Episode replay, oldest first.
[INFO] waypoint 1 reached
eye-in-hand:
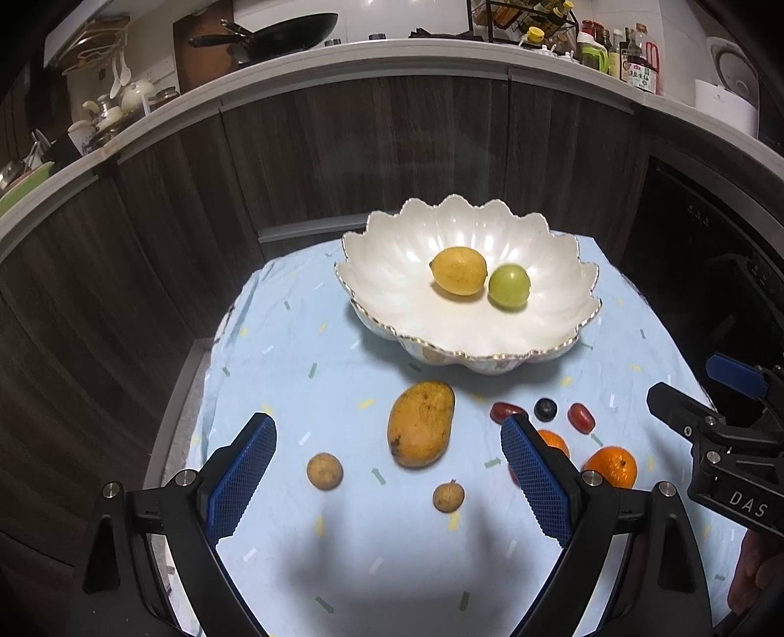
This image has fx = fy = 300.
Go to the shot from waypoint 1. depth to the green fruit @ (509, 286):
29.8 centimetres
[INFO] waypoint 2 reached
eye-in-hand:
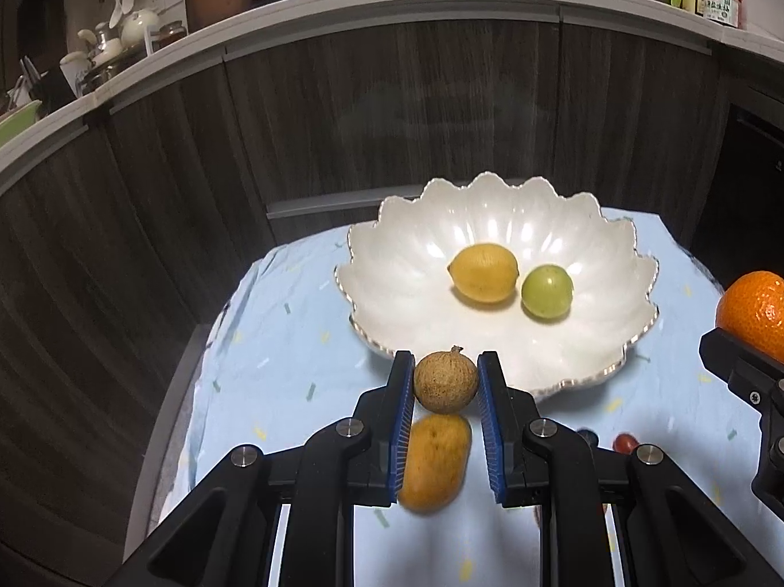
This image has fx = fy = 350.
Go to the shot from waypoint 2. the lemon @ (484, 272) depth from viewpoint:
31.0 centimetres
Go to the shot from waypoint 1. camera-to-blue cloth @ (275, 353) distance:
30.6 centimetres
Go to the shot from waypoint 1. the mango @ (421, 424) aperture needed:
4.7 centimetres
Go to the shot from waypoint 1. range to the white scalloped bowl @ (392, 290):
35.5 centimetres
